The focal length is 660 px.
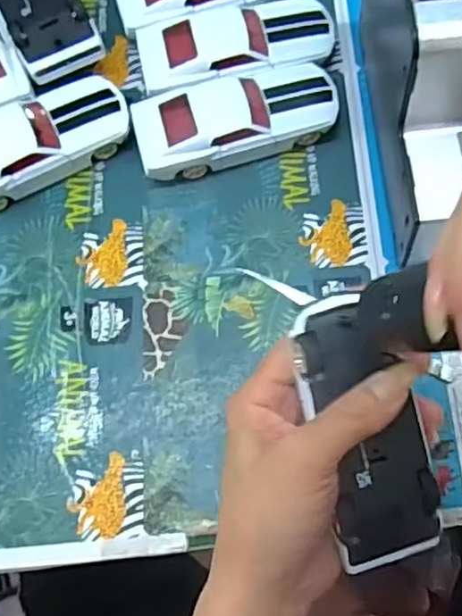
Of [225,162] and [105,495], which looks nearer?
[105,495]

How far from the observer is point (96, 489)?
38.2 centimetres

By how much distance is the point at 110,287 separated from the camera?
41.5cm

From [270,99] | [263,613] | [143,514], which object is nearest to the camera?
[263,613]

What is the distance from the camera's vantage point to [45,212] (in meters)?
0.43

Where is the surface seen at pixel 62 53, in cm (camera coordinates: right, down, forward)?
(-10.9, -16.6, 42.9)

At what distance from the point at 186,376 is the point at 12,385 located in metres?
0.10

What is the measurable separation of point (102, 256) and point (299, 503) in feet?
0.70

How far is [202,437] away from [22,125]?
0.22 metres

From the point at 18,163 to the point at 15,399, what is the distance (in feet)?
0.47

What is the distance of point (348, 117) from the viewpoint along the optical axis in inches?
16.96

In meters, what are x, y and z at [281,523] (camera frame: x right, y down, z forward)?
(0.023, 0.091, 0.285)

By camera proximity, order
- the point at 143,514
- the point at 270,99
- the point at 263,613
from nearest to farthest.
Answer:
the point at 263,613, the point at 143,514, the point at 270,99

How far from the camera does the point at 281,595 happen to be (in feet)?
0.97

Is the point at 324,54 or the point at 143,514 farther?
the point at 324,54

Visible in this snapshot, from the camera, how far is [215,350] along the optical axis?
39.4cm

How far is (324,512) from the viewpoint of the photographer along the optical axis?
287 mm

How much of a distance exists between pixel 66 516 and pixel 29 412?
6.4 cm

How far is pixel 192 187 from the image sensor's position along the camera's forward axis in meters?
0.43

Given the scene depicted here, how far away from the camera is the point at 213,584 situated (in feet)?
1.01

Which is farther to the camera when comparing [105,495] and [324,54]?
[324,54]

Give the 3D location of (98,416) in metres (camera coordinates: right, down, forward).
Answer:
(-0.075, 0.062, 0.393)

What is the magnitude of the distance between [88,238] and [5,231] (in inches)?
2.17
